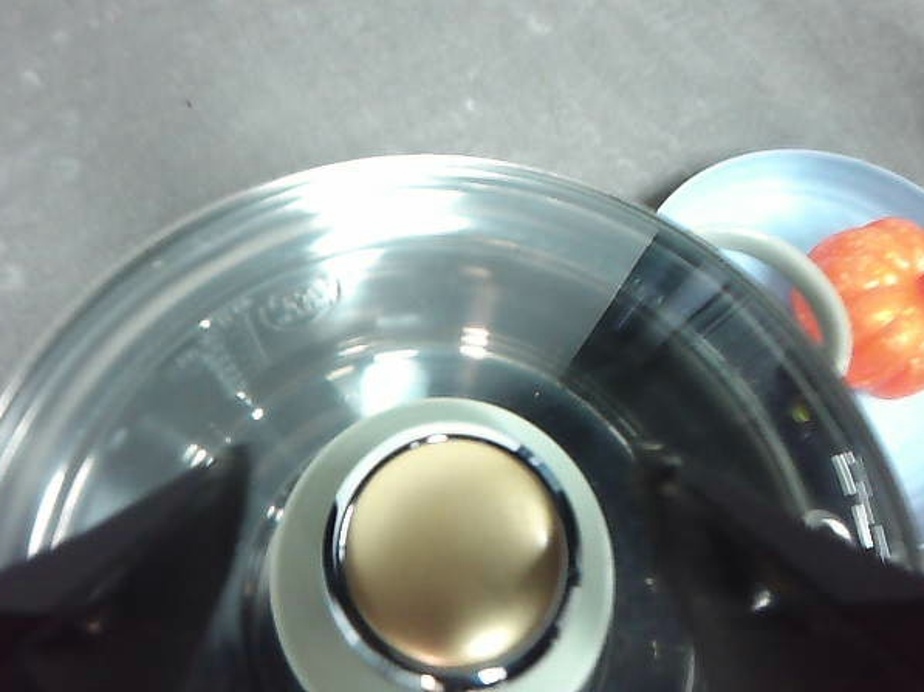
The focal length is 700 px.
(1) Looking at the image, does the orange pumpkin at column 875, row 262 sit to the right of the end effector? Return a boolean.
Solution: True
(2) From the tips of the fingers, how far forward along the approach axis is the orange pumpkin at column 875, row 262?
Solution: Estimated 19.1cm.
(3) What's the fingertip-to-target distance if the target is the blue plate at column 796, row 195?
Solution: About 33.0cm.
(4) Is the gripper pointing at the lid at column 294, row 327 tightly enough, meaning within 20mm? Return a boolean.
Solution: False
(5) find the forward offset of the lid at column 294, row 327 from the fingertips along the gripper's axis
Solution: That'd be 9.3cm.
